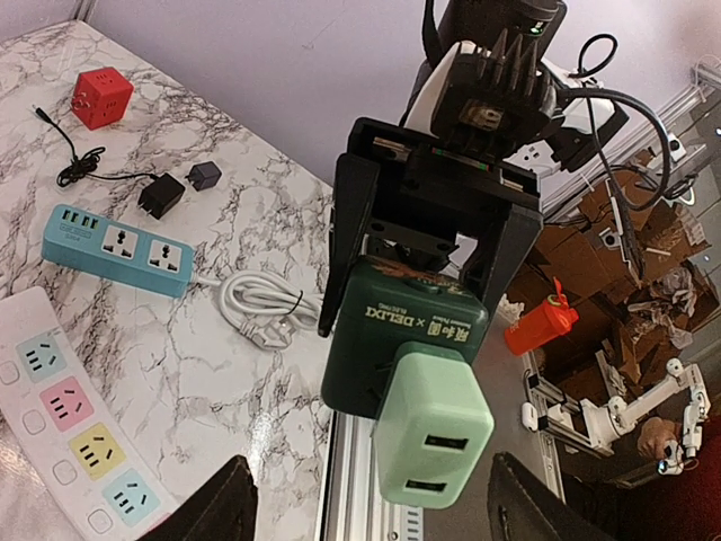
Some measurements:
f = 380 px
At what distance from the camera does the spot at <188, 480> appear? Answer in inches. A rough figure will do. Around 11in.
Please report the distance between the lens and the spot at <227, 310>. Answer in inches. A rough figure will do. Around 15in.
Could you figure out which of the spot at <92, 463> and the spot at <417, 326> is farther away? The spot at <92, 463>.
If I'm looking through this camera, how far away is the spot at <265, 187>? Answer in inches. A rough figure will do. Around 22in.
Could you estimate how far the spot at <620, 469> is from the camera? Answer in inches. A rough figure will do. Around 34in.
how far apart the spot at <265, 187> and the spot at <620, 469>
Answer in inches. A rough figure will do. Around 47in.
